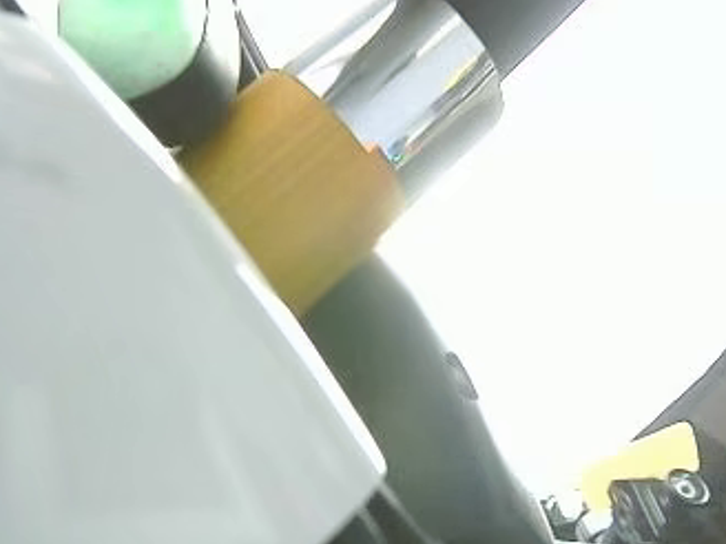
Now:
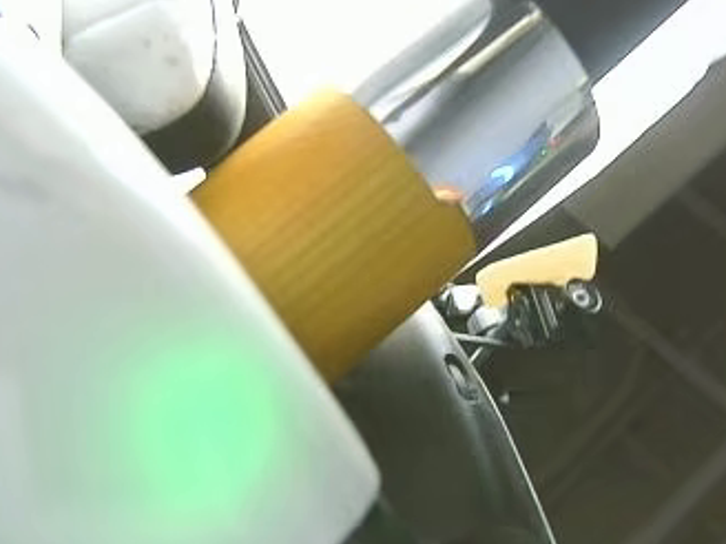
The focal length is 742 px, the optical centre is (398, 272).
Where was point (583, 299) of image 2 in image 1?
[688, 491]
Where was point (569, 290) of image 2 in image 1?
[672, 482]
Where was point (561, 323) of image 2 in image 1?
[668, 519]
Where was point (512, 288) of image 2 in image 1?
[613, 487]
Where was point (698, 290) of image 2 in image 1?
out of view
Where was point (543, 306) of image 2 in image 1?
[647, 502]
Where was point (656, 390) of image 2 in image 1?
out of view
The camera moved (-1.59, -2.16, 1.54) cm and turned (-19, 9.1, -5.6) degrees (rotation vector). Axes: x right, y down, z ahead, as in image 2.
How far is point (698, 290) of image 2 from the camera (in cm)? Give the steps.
Same point in image 1: out of view, so can't triangulate
Depth by eye: about 241.3 cm
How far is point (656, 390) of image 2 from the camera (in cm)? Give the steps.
Same point in image 1: out of view, so can't triangulate
Depth by eye: about 235.7 cm
